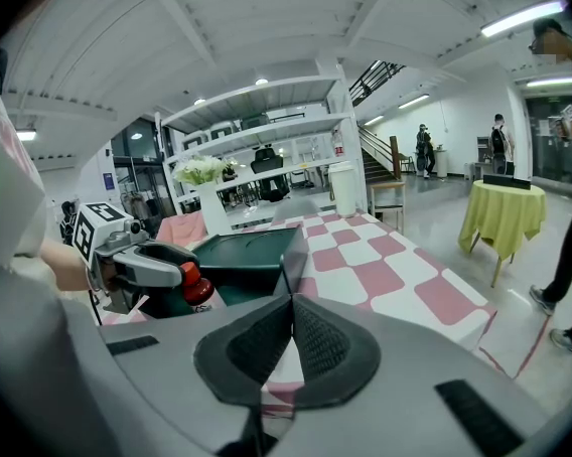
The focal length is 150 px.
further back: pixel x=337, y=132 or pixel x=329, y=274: pixel x=337, y=132
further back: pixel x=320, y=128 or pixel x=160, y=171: pixel x=160, y=171
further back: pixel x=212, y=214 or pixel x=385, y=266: pixel x=212, y=214
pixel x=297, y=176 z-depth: 7.1 metres
